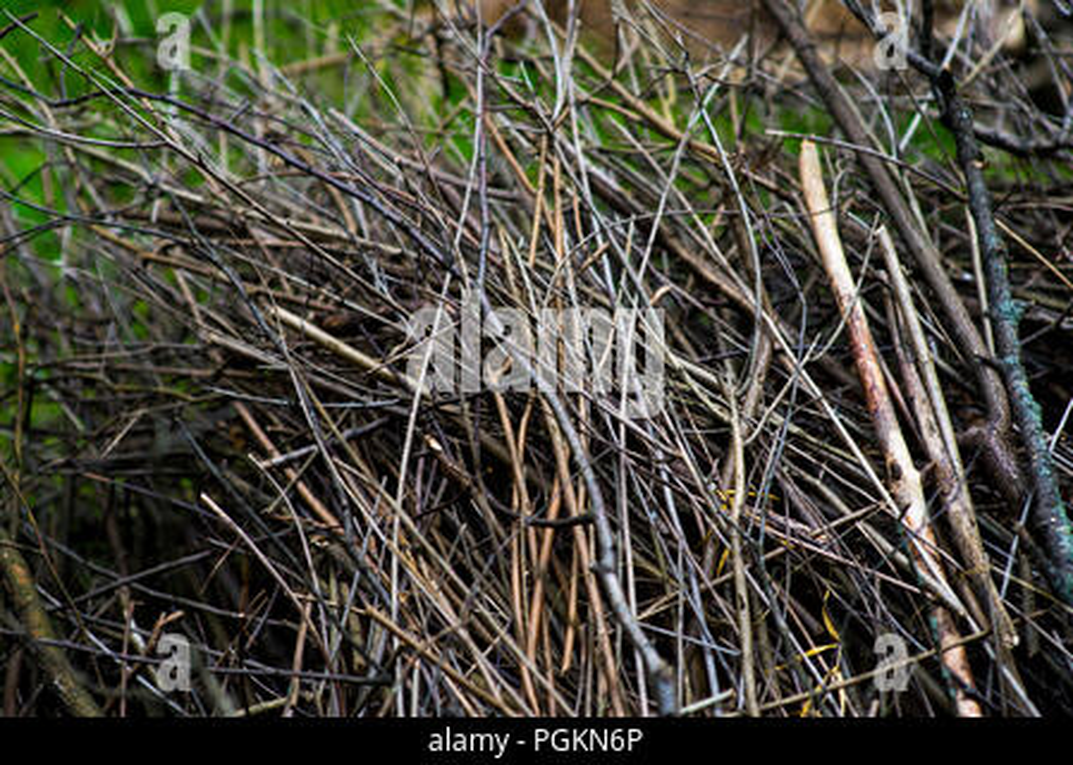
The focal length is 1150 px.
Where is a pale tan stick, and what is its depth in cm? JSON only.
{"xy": [887, 424], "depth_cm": 128.6}
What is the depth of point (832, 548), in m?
1.24
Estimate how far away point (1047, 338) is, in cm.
147.2
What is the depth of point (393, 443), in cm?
139.5
